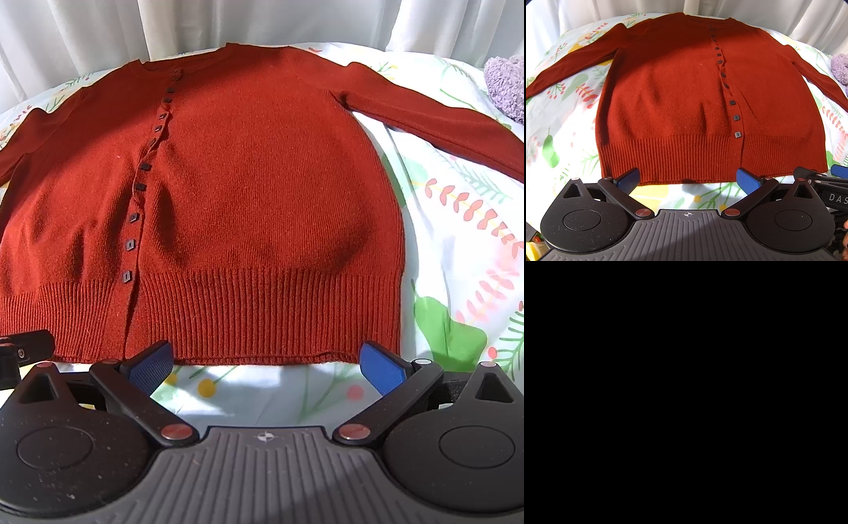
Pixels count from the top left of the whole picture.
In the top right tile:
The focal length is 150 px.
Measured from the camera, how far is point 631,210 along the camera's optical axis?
0.201 ft

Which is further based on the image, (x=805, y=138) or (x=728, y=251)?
(x=805, y=138)

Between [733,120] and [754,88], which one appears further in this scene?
[754,88]

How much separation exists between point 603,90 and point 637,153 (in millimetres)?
141

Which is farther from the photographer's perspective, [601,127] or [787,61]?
[787,61]

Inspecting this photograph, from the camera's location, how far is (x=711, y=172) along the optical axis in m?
0.199

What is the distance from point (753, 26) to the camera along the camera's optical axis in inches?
16.71

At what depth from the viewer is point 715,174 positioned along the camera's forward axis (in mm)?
198

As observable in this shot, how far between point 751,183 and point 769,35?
1.719 feet

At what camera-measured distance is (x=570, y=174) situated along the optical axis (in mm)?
184

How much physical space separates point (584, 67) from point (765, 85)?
0.422 meters

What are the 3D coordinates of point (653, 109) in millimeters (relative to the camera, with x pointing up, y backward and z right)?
(37, -228, -52)

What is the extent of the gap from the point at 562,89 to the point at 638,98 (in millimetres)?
223

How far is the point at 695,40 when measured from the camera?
33.1cm

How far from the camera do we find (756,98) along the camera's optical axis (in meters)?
0.261

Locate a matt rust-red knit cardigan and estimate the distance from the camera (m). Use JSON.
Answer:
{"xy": [678, 104], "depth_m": 0.236}

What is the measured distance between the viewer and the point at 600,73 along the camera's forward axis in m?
0.272

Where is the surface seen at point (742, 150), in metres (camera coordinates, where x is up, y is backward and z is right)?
(-0.026, -0.214, 0.082)
